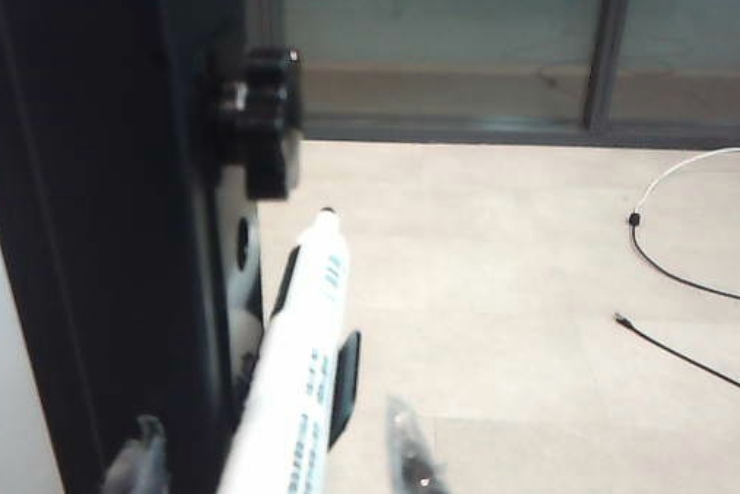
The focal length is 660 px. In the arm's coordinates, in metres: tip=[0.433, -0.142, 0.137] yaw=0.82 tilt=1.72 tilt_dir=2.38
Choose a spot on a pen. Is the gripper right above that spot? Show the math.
Pen: pixel (294, 402)
Where the gripper would land: (277, 446)
Offset right in the image ≈ 0.002 m
Offset up in the image ≈ 0.008 m
Image right, in the arm's axes = (cos(yaw), sin(yaw)) = (cos(0.82), sin(0.82)) = (0.682, 0.731)
Image up, in the arm's axes = (-sin(yaw), cos(yaw)) = (-0.731, 0.682)
Move = offset right · image right + offset up · image up = 0.002 · (0.682, 0.731) + 0.008 · (-0.731, 0.682) = (-0.004, 0.007) m
Goal = tip + move = (0.433, -0.142) + (-0.004, 0.007) = (0.429, -0.135) m
Length of the move = √((-0.004)² + 0.007²) = 0.008 m
Lined up (within 0.02 m)? 0.008 < 0.02, so yes
